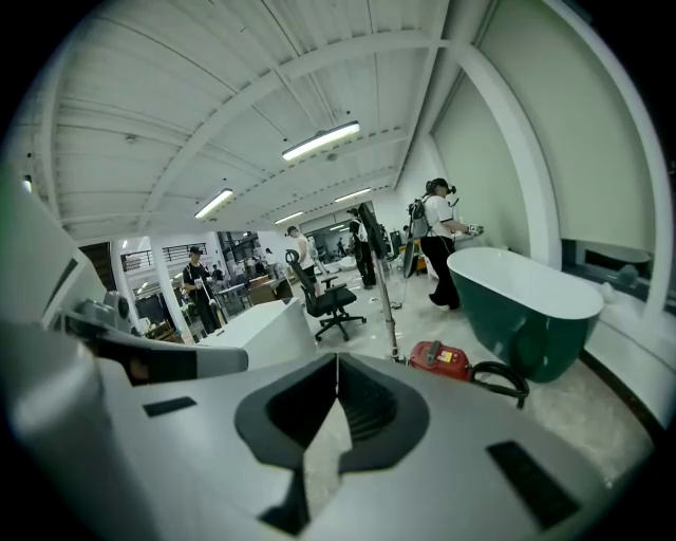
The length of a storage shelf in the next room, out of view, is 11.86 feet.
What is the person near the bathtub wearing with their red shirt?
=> The shirt is white, with dark trousers.
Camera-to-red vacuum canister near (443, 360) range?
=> 0.57 meters
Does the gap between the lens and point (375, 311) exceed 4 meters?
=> no
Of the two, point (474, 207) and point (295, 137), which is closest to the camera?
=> point (474, 207)
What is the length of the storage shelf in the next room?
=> The storage shelf is 11.86 feet long.
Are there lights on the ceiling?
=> Yes, several long lights are lit on the ceiling.
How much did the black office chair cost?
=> The photo can't show what the chair cost.
